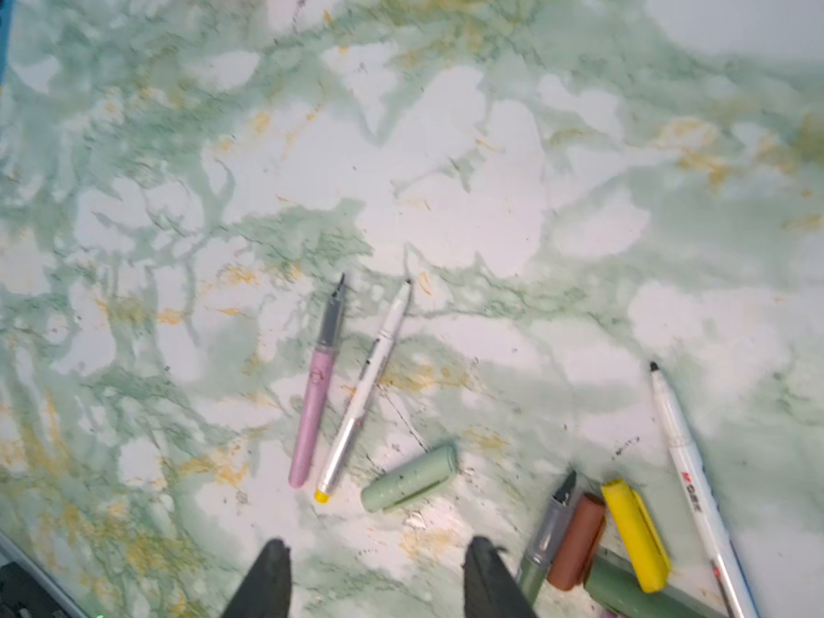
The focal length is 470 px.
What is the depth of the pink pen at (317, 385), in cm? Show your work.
Real span ≈ 12.1 cm
Opposite edges: (295, 487), (342, 276)
Apparent span = √((342 − 295)² + (487 − 276)²) = 216 px
Depth = focal length × real span ÷ apparent span = 470 × 12.1 ÷ 216 = 26.3 cm
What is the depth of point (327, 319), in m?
0.270
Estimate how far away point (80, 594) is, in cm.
38.5
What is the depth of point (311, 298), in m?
0.283
